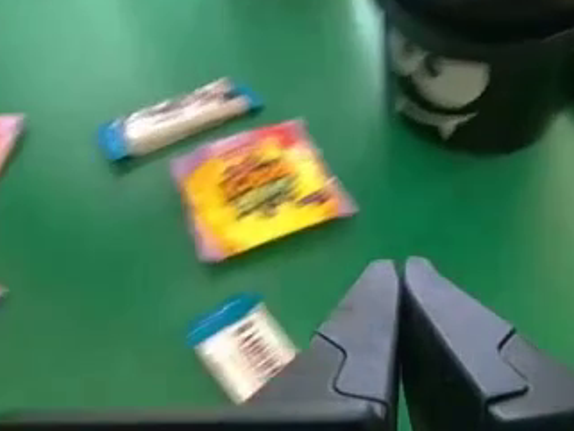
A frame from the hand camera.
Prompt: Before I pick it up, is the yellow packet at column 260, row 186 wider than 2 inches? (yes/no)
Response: yes

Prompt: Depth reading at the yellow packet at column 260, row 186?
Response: 11.7 inches

